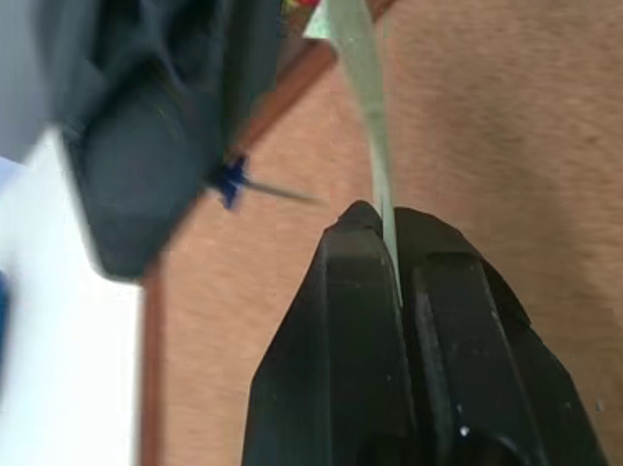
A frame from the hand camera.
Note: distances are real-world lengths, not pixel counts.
- how far the point at (227, 376) from the point at (535, 4)
Tell me briefly.
- approx 6.6 inches
- Let me know the depth of the point at (200, 258). Tell me briefly.
- 11.8 inches or so.
- Would you say the point at (535, 4) lies more than 5 inches from where the camera is?
- Yes.
- Find the distance between the point at (227, 376) and the camera. Tell me briefly.
- 9.9 inches or so.
- Could you check if the point at (185, 94) is closer to the camera than 5 inches?
- Yes.
